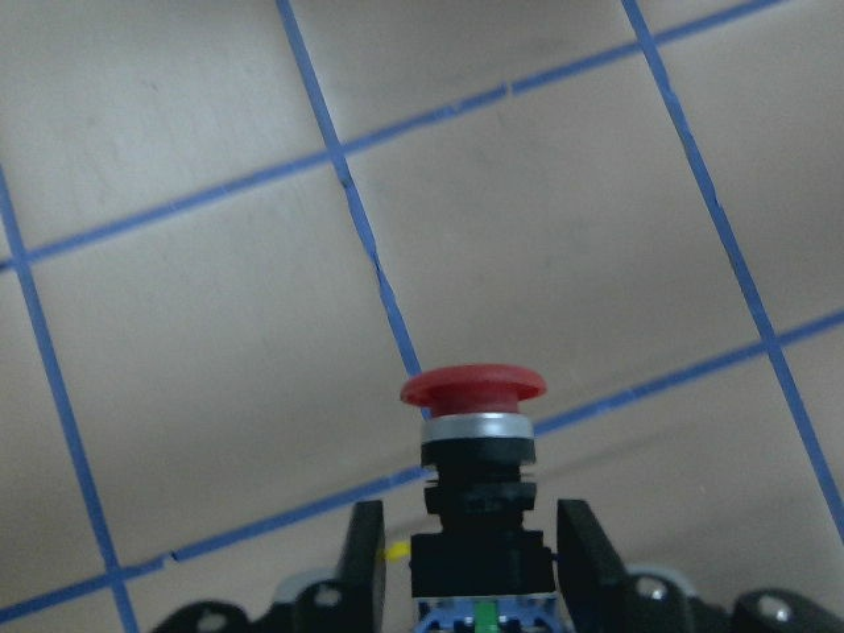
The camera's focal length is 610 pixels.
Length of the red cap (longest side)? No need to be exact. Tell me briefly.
Maybe 4 centimetres.
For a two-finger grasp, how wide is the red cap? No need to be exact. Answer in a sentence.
My estimate is 1 centimetre.
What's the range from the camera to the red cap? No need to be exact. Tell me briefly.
Roughly 15 centimetres.
